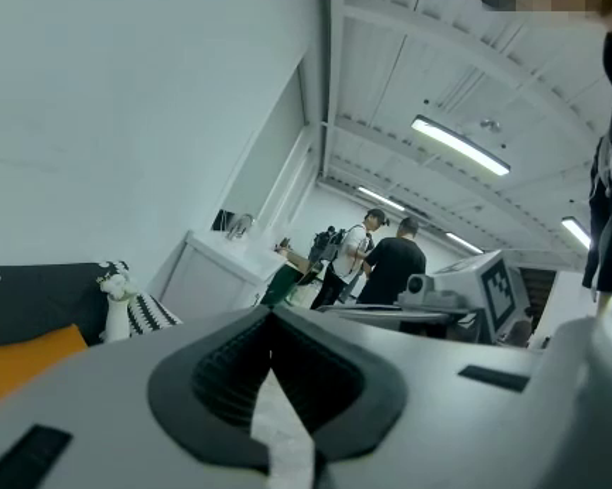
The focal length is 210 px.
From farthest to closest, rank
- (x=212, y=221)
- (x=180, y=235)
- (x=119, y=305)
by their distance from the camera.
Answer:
1. (x=212, y=221)
2. (x=180, y=235)
3. (x=119, y=305)

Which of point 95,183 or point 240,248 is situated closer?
point 95,183

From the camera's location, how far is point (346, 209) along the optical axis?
4.38m

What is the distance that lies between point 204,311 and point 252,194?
4.669ft

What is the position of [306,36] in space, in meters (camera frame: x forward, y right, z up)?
(1.124, 0.058, 1.521)

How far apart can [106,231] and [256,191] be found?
1.83 meters

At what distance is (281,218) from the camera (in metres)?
3.65

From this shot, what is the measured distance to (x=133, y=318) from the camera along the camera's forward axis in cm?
66.0

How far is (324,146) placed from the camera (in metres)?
3.39

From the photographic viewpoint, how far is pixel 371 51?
4.686ft

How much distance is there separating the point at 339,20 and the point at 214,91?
1232mm

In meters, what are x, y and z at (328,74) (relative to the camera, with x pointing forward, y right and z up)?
(1.954, 0.322, 1.904)

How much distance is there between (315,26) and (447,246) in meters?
5.06

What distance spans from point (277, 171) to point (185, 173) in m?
1.93

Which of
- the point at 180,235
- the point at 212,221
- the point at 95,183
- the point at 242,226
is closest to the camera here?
the point at 95,183

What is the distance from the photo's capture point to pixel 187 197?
3.073ft

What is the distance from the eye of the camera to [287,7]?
0.77 m

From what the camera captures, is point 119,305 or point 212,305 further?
point 212,305

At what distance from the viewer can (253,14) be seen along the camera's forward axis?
61.5 cm

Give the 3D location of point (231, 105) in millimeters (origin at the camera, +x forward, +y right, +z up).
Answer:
(879, -367, 697)

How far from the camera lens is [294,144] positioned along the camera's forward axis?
277.3cm

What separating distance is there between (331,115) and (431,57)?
142.6 cm
